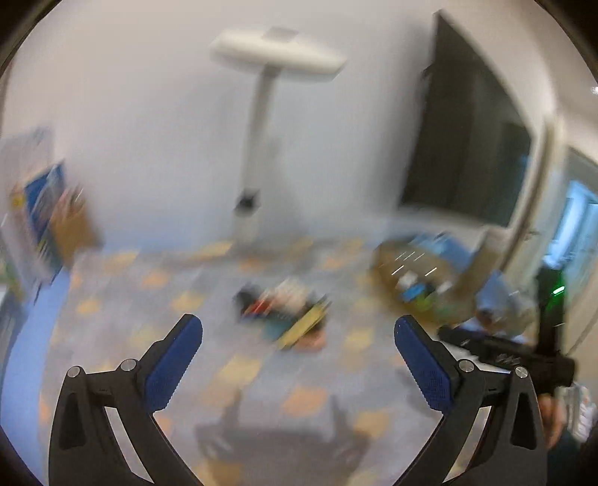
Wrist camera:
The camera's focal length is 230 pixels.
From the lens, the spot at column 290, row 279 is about 431 millimetres away.
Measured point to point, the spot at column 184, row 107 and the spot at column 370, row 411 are 562 millimetres apart.
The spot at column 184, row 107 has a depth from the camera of 321 millimetres.
